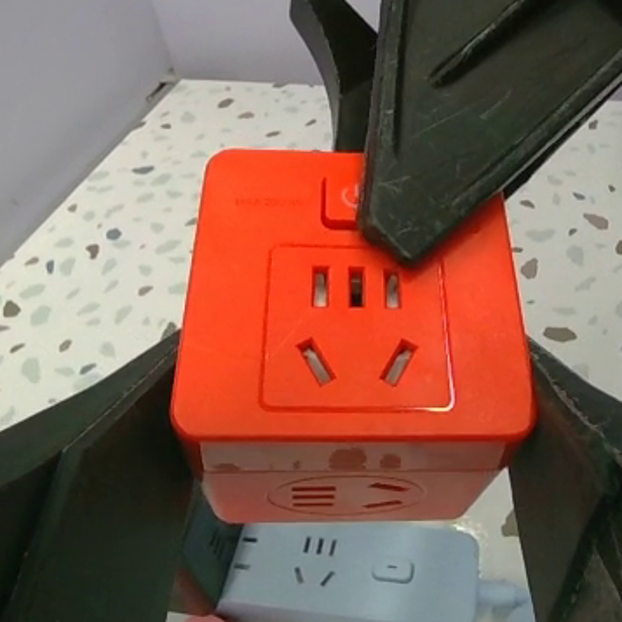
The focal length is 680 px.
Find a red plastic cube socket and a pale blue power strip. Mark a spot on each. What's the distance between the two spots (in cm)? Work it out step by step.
Red plastic cube socket: pixel (354, 384), depth ≈ 11.0 cm
Pale blue power strip: pixel (392, 582), depth ≈ 30.4 cm
Difference in the image plane ≈ 13.3 cm
Depth difference = 30.4 - 11.0 = 19.4 cm
Straight-line distance = √(difference in the image plane² + depth difference²) = √(13.3² + 19.4²) = 23.5 cm
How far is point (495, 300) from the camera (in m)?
0.12
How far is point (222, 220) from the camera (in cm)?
12.4
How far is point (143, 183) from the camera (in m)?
0.61
